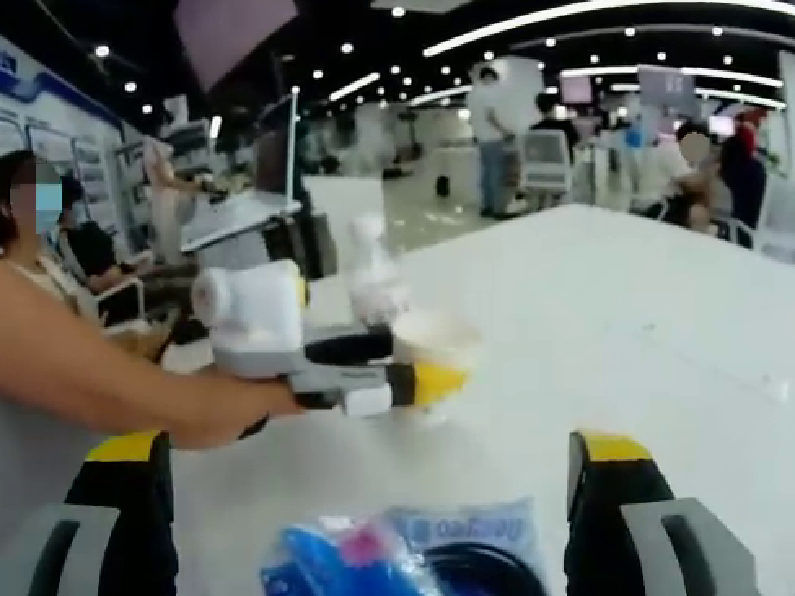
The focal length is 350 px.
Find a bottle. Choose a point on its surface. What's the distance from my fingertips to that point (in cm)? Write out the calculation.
Where the fingertips would meet: at (393, 428), depth ~ 12.8 cm
Bottle: at (378, 289), depth ~ 32.7 cm
Ahead = object depth - fingertip depth = 32.7 - 12.8 = 19.9 cm
Right of the fingertips ~ 0.2 cm
Down from the fingertips ~ -5.3 cm
Total distance = sqrt(ahead**2 + right**2 + down**2) = sqrt(19.9**2 + 0.2**2 + (-5.3)**2) = 20.6 cm
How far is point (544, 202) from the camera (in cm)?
285.7
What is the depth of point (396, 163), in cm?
520.7
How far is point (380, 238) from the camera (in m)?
0.322
